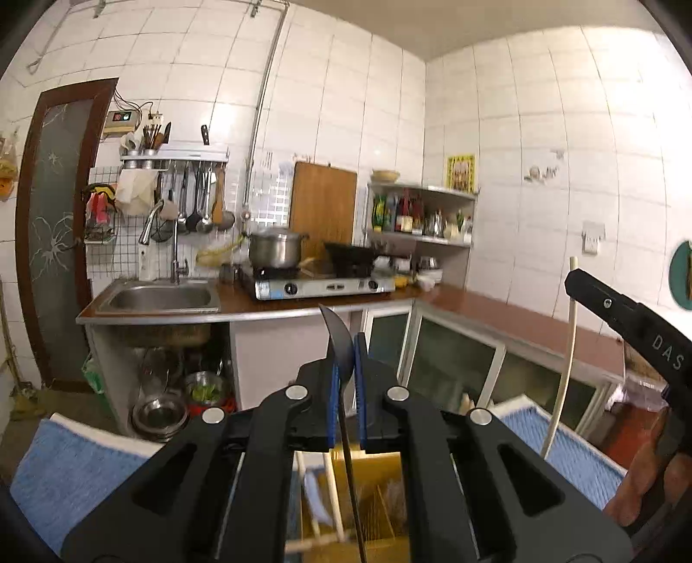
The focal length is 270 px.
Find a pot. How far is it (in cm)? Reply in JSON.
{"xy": [275, 247], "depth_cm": 111.8}
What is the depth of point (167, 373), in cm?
105.8
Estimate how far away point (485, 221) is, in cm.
157.8
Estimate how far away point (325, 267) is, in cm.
143.3
